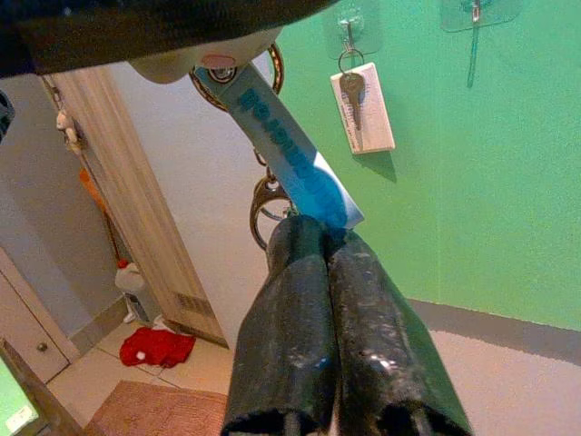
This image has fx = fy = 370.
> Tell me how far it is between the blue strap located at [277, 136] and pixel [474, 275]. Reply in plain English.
That's roughly 33.8 centimeters.
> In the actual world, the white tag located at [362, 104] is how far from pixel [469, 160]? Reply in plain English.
~10.7 centimeters
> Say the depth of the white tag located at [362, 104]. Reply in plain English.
That's 33.4 centimeters.
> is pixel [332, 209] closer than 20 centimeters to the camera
Yes.
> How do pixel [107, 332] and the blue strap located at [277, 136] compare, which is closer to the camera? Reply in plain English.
The blue strap located at [277, 136] sits closer.
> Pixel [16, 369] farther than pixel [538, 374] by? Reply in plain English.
That's about 13.1 centimeters.
